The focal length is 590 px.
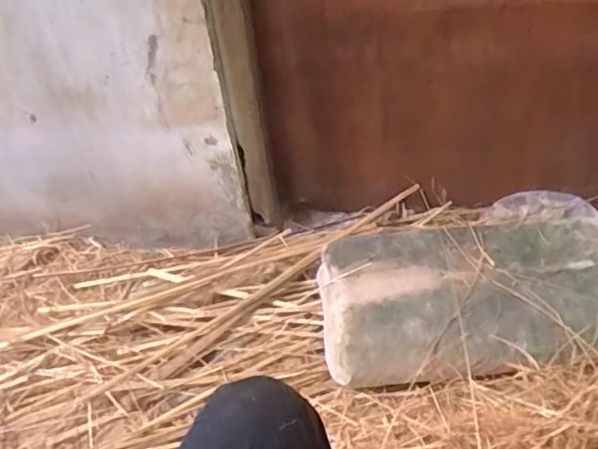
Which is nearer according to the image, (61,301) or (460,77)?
(460,77)

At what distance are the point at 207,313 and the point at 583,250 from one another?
749 millimetres

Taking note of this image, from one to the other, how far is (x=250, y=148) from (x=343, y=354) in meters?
0.505

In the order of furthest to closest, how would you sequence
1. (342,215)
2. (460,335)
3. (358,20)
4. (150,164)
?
1. (342,215)
2. (150,164)
3. (358,20)
4. (460,335)

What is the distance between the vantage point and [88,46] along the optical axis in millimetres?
1094

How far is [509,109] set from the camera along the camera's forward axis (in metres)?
1.174

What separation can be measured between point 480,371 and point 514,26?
62.3cm

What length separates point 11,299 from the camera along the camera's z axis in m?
1.291

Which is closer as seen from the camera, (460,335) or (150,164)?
(460,335)

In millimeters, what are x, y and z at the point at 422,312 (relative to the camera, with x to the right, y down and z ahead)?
(210, 150, 995)

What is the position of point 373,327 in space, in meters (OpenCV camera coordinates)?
(0.126, 0.176, 0.995)

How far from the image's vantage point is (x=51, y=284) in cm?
130.4

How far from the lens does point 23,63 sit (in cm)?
113.2

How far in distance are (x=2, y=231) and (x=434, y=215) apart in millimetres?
1029

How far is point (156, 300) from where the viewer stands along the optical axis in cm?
119.5

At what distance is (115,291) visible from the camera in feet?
4.239

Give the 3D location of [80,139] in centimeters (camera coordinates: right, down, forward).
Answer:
(-46.4, -18.0, 126.3)

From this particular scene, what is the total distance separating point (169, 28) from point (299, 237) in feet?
1.684

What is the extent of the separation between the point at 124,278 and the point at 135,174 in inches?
9.02

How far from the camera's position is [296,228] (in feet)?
4.485

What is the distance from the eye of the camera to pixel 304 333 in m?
1.132

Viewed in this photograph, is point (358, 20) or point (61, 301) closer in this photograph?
point (358, 20)

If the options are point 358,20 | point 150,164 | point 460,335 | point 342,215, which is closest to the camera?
point 460,335
